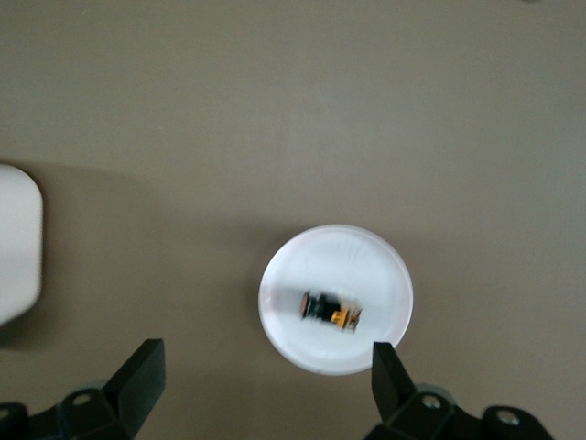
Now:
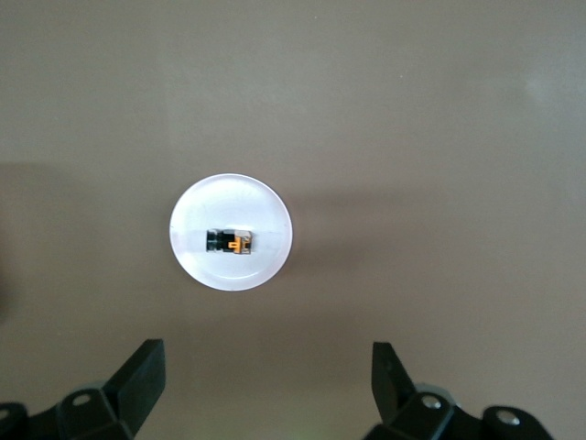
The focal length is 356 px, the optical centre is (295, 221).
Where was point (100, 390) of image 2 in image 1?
on the gripper
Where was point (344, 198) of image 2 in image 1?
[483, 281]
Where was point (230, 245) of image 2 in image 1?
[333, 318]
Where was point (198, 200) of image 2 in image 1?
[301, 251]
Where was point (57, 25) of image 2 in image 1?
[187, 27]
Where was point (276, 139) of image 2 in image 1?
[411, 194]
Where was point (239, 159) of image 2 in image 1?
[361, 210]
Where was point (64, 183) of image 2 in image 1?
[150, 203]
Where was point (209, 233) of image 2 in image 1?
[309, 296]
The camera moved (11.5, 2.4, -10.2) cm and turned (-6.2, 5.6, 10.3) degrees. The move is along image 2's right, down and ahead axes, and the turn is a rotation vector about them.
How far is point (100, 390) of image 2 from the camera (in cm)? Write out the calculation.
Match in image 1: it moves with the camera, so can't triangulate
Depth by eye ≈ 11.4 cm
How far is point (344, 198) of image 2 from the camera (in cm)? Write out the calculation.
Match in image 1: (483, 281)
Lens distortion: small
Corrected for the turn = (483, 281) rotated by (6.2, -5.6, -10.3) degrees = (443, 211)
Shift in x = 443 - 344 = 99 px
Pixels from centre = 443 - 295 = 148 px
Depth = (focal length * move right - pixels from centre * move ahead) / shift = (356 * 11.5 - 148 * (-10.2)) / 99 = (4094 - (-1509.6)) / 99 = 5603.6 / 99 = 56.6 cm
